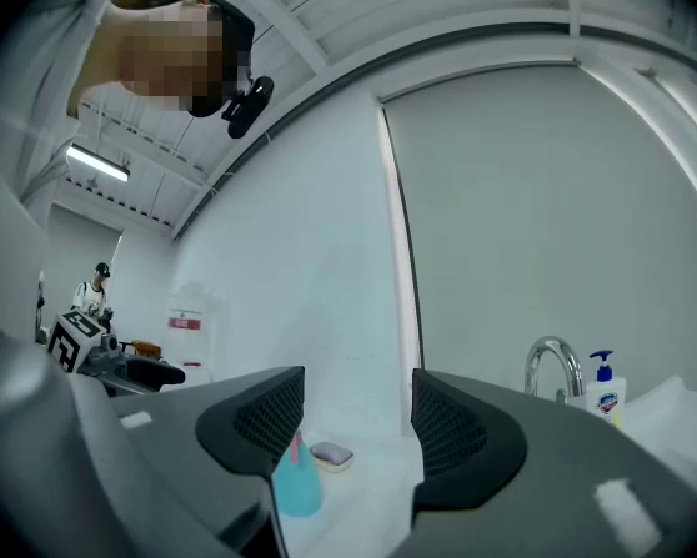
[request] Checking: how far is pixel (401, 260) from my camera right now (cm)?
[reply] 53
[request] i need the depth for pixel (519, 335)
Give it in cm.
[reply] 40
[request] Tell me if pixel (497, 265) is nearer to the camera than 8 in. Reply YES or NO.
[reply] NO
